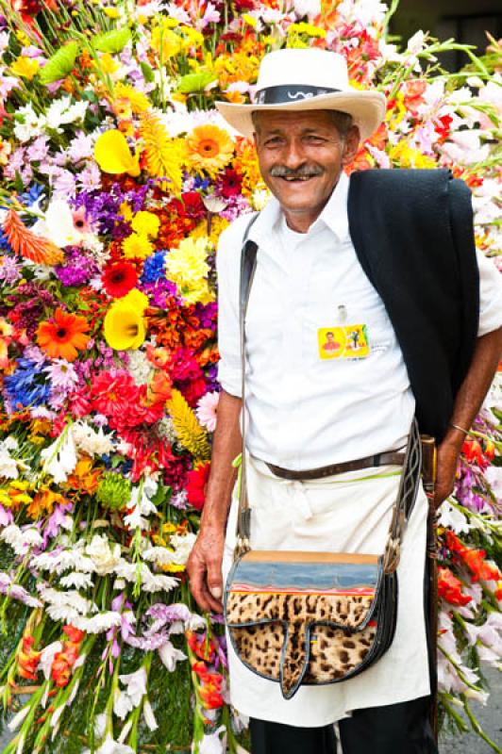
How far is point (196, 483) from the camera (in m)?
2.787
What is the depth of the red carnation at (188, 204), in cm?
287.5
